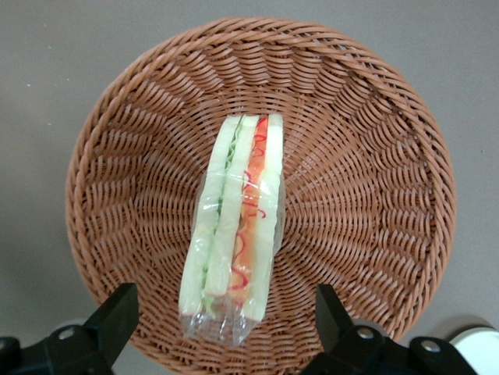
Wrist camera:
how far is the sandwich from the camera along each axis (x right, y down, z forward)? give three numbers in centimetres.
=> [-1.0, 2.4, 17.5]
